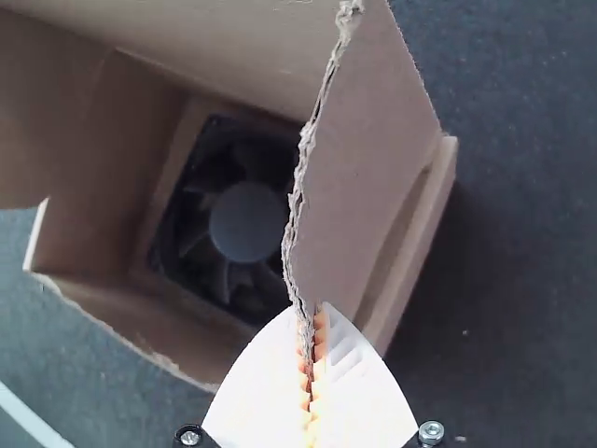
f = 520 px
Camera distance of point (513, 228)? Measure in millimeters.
Depth: 252 mm.
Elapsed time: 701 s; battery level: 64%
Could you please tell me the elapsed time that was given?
701 s
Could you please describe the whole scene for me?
An open cardboard box with a dark, square-framed fan inside it sits on a dark, speckled surface. A gripper with pale fingers and orange-lit inner edges reaches in from the bottom and closes on the torn edge of a cardboard flap. Part of a white line shows in the lower left corner.
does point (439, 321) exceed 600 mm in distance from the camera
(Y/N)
N
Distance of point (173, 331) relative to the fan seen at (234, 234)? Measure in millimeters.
About 62 mm.
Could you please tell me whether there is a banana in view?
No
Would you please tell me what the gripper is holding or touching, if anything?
The edge of a cardboard flap
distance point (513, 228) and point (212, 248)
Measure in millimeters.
I'd say 168 mm.
